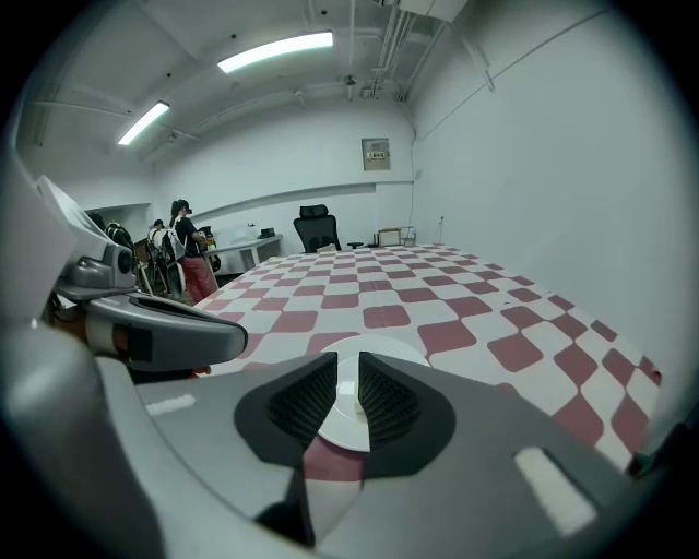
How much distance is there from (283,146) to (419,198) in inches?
98.27

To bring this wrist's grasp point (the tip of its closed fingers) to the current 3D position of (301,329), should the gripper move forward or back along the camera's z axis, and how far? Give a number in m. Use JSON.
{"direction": "forward", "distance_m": 0.179}

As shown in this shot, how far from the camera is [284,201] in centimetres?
274.4

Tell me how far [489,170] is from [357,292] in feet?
5.451

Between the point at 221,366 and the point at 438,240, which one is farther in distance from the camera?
the point at 438,240

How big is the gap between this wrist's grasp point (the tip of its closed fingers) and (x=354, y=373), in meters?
0.105

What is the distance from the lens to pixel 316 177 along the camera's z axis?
100.33 inches

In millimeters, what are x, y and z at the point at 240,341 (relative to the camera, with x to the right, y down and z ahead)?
(-77, 47, 101)

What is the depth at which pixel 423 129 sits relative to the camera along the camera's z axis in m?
1.890

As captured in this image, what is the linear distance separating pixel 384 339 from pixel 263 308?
29.0 cm

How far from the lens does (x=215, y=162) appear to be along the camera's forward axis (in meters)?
2.350

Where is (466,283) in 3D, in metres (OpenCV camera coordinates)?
(0.312, 0.021, 0.383)

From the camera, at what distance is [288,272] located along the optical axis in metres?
0.618

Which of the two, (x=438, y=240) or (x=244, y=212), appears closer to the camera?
(x=438, y=240)

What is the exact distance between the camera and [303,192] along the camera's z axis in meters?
2.693

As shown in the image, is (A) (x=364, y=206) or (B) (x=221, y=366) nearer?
(B) (x=221, y=366)

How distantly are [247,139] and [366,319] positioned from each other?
3.743 m

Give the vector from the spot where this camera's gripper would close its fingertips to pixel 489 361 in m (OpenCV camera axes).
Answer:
(0.194, 0.062, 0.058)

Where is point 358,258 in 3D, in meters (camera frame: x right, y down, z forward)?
(0.044, -0.075, 0.722)

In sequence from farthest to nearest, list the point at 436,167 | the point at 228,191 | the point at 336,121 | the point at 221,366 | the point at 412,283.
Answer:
1. the point at 228,191
2. the point at 336,121
3. the point at 436,167
4. the point at 412,283
5. the point at 221,366

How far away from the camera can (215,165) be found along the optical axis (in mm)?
2375

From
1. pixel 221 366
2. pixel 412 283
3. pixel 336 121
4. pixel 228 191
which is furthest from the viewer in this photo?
pixel 228 191

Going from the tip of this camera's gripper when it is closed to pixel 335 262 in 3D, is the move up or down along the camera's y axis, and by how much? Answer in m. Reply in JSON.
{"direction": "up", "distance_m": 0.106}

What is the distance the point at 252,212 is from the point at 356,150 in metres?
2.194

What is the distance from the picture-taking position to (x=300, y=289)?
45.1 centimetres

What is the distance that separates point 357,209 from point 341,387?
2930 millimetres

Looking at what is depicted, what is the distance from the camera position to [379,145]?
2.338 metres
